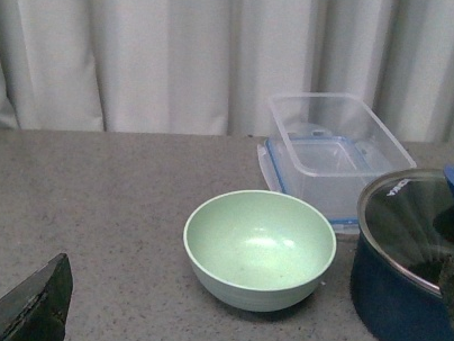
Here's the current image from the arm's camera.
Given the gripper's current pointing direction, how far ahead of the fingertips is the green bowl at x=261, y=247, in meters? Approximately 0.274 meters.
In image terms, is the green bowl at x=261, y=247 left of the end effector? no
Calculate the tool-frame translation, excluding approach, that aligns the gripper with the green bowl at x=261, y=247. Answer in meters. 0.042 meters right; 0.229 meters down.
